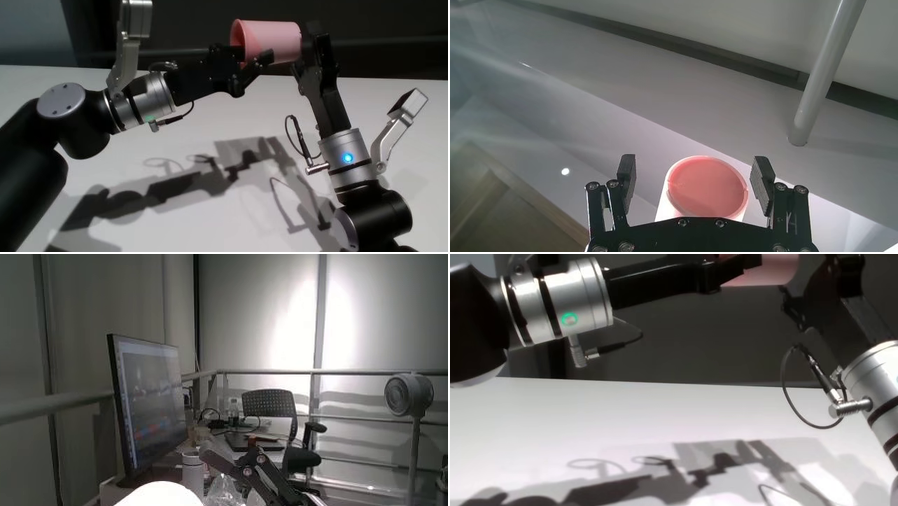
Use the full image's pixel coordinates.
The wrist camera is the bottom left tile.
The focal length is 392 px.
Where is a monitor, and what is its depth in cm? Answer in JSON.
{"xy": [147, 406], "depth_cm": 117.2}
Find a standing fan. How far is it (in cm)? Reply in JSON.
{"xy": [409, 395], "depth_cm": 239.5}
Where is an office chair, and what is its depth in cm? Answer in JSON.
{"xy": [271, 411], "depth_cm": 283.6}
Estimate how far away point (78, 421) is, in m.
1.45
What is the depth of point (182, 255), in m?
2.72
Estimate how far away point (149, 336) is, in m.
2.16
